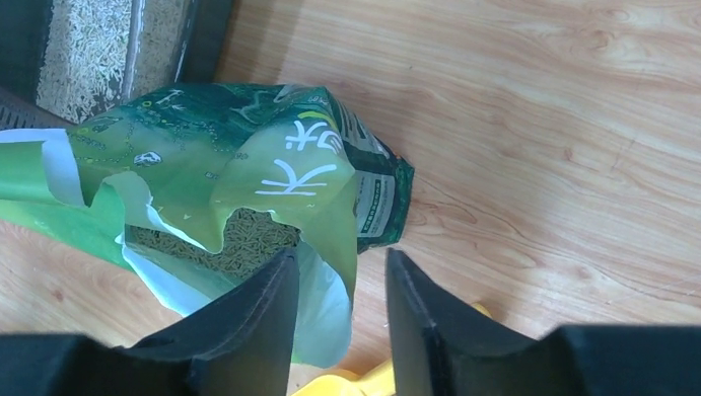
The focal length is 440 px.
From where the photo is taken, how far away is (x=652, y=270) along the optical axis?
0.289 m

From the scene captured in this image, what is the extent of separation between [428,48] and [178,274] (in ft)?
0.826

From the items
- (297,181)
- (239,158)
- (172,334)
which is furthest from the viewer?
(239,158)

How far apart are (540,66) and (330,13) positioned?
16.6cm

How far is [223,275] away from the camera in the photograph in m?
0.161

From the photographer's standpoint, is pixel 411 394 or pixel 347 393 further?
pixel 347 393

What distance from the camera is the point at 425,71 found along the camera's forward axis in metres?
0.331

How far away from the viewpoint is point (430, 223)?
34.0 cm

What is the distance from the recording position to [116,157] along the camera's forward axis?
0.197m

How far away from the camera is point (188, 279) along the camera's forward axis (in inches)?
6.24

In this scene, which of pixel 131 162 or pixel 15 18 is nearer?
pixel 131 162

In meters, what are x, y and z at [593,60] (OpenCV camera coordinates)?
(0.161, -0.091, 0.290)

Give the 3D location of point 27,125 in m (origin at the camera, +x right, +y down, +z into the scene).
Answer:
(-0.295, -0.067, 0.390)

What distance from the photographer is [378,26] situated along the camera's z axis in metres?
0.340

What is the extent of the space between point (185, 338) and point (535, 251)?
291 mm

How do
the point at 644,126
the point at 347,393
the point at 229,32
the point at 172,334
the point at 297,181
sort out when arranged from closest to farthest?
1. the point at 172,334
2. the point at 297,181
3. the point at 644,126
4. the point at 347,393
5. the point at 229,32

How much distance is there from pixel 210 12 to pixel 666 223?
0.363m

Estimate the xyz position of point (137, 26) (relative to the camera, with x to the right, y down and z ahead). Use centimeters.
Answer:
(-15.2, -12.2, 30.9)

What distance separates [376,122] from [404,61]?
50 millimetres

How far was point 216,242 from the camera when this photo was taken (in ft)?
0.512

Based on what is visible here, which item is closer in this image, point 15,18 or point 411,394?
point 411,394

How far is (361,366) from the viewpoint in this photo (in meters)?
0.372

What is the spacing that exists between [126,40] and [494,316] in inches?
16.59
